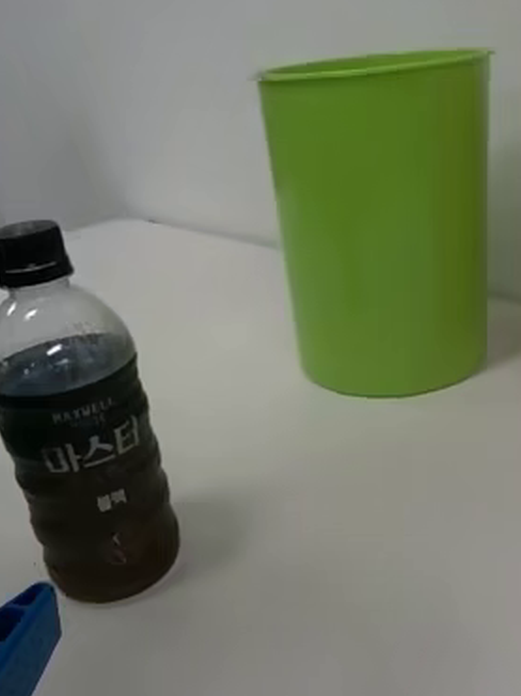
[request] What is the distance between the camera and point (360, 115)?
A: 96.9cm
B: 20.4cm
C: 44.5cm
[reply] C
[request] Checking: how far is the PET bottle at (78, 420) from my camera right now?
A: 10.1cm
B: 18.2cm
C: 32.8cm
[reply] C
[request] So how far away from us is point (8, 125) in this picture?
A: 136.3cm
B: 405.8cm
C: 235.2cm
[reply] A
